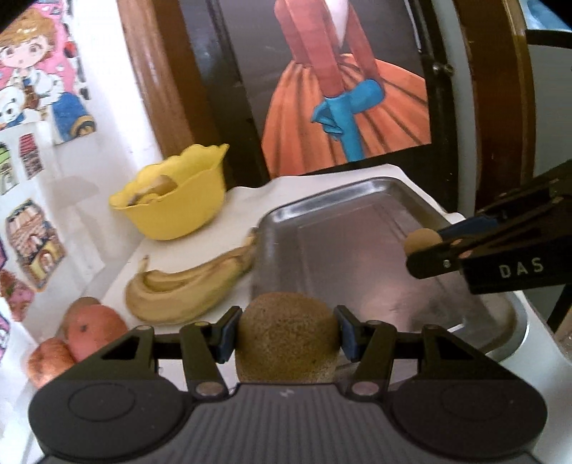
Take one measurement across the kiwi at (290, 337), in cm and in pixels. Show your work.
True size ≈ 4.8 cm
Endpoints: (237, 336), (339, 338)
Apparent size = √((339 - 237)² + (338 - 336)²) = 102 px
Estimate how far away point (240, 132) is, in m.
0.690
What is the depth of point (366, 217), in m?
0.316
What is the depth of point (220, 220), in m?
0.430
